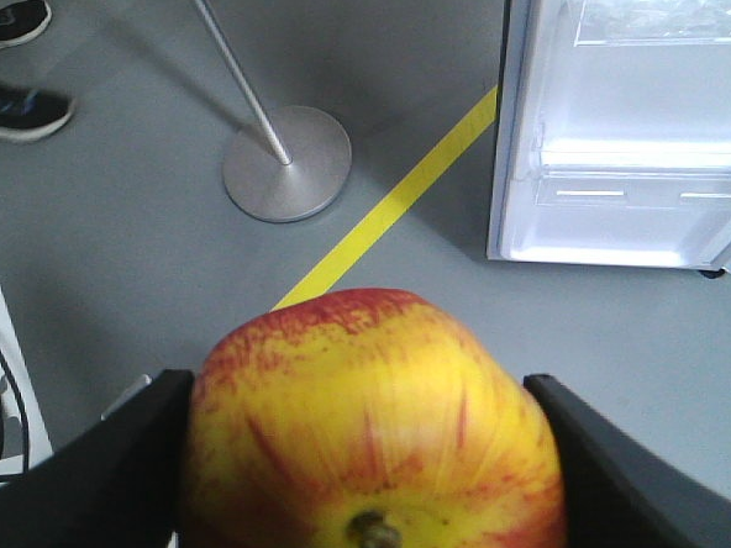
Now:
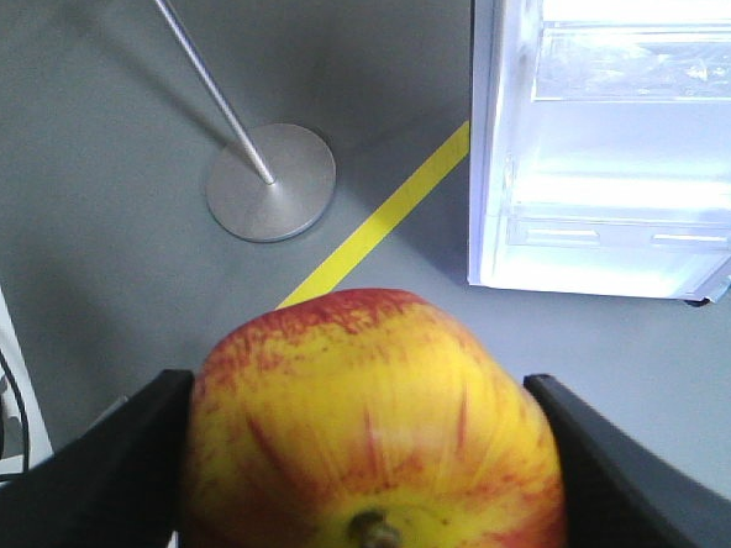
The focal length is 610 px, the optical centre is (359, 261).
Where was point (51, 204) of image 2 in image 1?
[67, 188]
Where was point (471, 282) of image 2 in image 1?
[490, 255]
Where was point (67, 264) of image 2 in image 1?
[85, 246]
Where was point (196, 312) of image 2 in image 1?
[216, 292]
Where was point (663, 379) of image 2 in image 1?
[682, 349]
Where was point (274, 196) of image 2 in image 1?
[291, 177]
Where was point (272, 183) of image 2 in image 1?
[288, 164]
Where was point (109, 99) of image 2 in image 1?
[123, 85]
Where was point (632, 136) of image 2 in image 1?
[665, 89]
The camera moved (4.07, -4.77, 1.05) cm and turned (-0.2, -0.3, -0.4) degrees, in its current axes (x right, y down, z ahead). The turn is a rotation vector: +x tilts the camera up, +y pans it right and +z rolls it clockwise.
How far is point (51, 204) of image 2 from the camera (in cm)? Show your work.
Same point in image 1: (67, 188)
Lens distortion: small
Corrected for the turn = (67, 188) rotated by (0.2, 0.3, 0.4) degrees = (71, 184)
Shift in x = 71 - 51 = 20 px
Pixels from centre = 71 - 359 = -288 px
Depth = (focal length * move right - pixels from centre * move ahead) / shift = (610 * 4.07 - (-288) * 1.05) / 20 = (2482.7 - (-302.4)) / 20 = 2785.1 / 20 = 139.3 cm
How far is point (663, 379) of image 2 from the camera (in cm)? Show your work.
Same point in image 1: (682, 349)
Lens distortion: small
Corrected for the turn = (682, 349) rotated by (0.2, 0.3, 0.4) degrees = (685, 349)
Shift in y = 349 - 379 = -30 px
Pixels from centre = 349 - 261 = 88 px
Depth = (focal length * move down - pixels from centre * move ahead) / shift = (610 * (-4.77) - 88 * 1.05) / (-30) = (-2909.7 - 92.4) / (-30) = -3002.1 / (-30) = 100.1 cm
